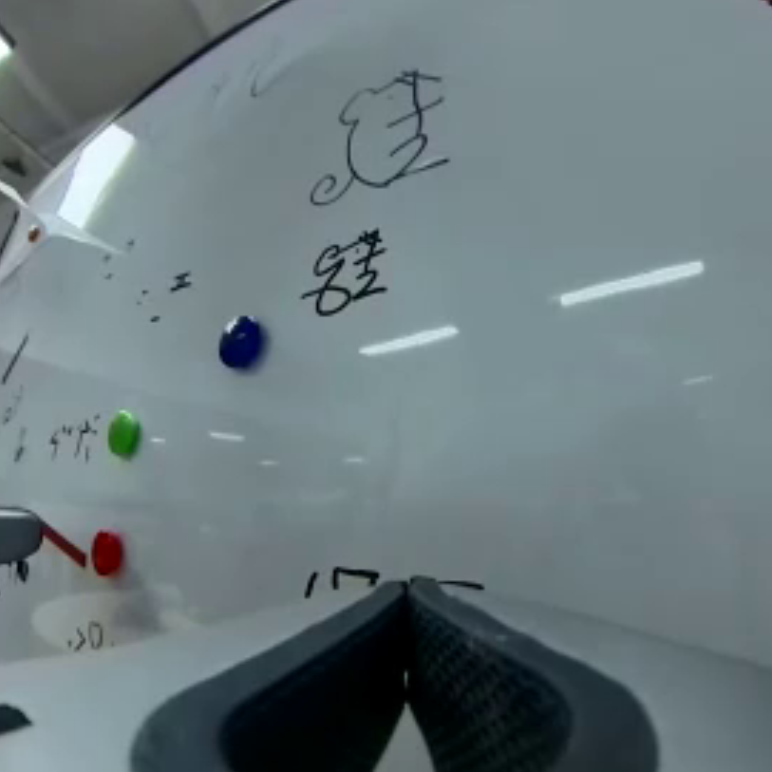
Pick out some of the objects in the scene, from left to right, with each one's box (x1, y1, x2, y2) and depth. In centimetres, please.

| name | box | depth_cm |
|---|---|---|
| red round magnet | [91, 530, 125, 575] | 22.3 |
| green round magnet | [108, 410, 140, 459] | 24.6 |
| blue round magnet | [219, 316, 265, 370] | 22.2 |

